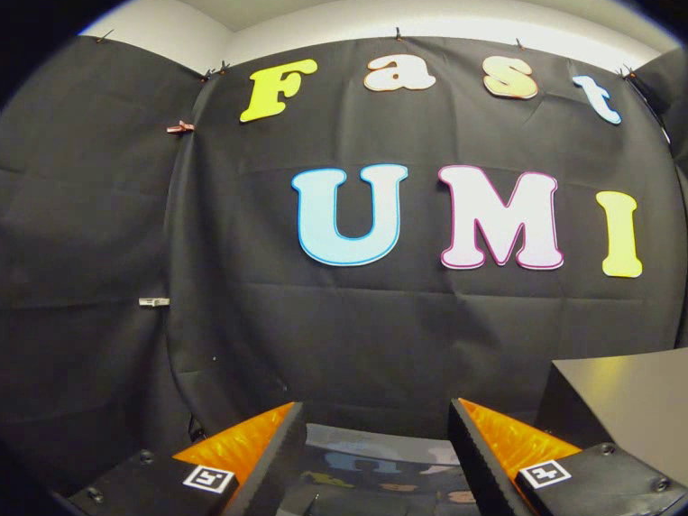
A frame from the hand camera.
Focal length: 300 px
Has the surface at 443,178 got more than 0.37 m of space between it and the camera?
Yep
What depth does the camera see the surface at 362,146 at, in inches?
Approximately 32 in
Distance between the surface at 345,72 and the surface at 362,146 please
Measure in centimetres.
Approximately 40 cm
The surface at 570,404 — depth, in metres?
Approximately 0.19 m
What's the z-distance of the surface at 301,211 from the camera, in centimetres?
Approximately 84 cm
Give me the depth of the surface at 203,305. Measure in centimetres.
Approximately 90 cm
